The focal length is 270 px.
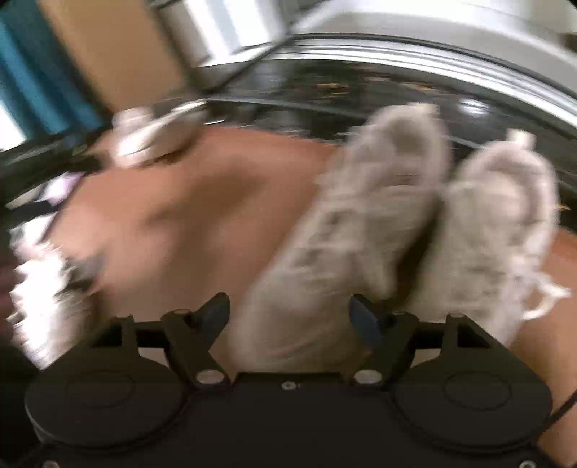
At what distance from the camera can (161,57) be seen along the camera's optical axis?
0.591 metres

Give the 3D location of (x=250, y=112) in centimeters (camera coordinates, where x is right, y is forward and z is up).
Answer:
(-6.9, 44.0, 22.0)

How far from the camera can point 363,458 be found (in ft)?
0.108

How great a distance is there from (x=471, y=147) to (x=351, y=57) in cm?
39.4

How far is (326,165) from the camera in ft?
1.050

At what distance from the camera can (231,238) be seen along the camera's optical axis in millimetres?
302

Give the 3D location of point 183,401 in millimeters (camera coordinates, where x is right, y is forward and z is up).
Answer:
(-22, 46, -35)

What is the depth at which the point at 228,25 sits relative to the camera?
0.602 meters

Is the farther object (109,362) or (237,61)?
(237,61)

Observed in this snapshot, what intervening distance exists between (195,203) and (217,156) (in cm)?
9.1

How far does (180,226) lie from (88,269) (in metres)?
0.209

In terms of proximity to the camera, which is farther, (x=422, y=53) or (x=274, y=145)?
(x=422, y=53)

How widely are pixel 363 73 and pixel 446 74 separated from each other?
0.163 m

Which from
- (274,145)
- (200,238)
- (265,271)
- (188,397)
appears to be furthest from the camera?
(274,145)

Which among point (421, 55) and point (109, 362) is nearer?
point (109, 362)

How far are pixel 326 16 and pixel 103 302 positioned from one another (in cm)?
106.7

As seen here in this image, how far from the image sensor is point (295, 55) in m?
0.542

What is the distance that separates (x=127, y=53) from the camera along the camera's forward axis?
0.505 m

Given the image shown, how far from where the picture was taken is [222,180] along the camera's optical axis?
0.359 m

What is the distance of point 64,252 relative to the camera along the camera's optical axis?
0.420m

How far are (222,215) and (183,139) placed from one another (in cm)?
19.0

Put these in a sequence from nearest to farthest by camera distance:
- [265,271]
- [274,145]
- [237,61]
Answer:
1. [265,271]
2. [274,145]
3. [237,61]

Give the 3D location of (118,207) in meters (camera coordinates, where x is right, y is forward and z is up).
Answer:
(-0.308, 0.416, 0.052)
